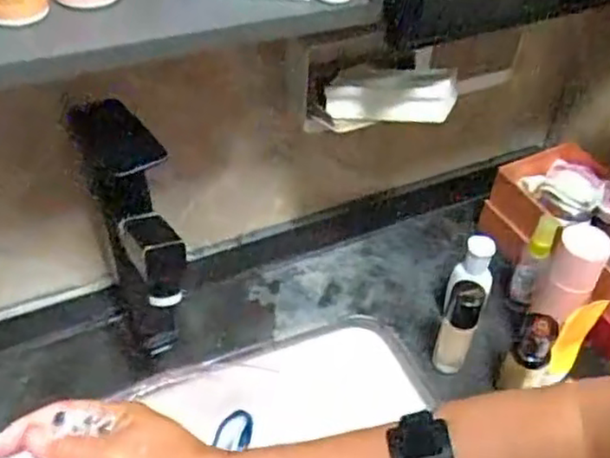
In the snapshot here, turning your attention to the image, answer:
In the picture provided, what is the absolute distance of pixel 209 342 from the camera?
0.729 m

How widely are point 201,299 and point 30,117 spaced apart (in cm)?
26.7

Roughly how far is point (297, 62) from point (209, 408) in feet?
1.191

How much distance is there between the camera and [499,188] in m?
0.771

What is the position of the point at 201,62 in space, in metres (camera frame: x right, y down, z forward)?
(-0.086, -0.142, 0.576)

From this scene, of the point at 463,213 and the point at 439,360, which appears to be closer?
the point at 439,360

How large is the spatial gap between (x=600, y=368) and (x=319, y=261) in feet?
1.104

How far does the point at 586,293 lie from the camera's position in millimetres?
615

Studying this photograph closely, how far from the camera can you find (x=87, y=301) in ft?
2.319

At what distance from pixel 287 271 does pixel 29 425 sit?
1.338 feet

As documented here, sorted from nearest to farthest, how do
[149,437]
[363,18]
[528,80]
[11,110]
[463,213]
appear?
[149,437] < [363,18] < [11,110] < [528,80] < [463,213]

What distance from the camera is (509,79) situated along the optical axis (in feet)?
2.379

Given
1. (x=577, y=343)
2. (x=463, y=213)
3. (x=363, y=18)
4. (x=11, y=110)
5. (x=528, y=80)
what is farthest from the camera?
(x=463, y=213)

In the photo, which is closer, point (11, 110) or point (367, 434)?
point (367, 434)

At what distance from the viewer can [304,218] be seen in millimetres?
774

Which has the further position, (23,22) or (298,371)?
(298,371)

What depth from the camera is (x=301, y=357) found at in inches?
28.42

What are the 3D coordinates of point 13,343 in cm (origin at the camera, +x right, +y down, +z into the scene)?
(-29.0, 11.5, 70.0)

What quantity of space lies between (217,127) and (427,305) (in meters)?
0.312

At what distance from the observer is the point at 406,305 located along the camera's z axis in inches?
29.80

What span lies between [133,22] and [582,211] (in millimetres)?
517

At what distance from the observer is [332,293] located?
0.772 metres

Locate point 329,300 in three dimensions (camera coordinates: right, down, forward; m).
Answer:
(0.030, 0.083, 0.764)
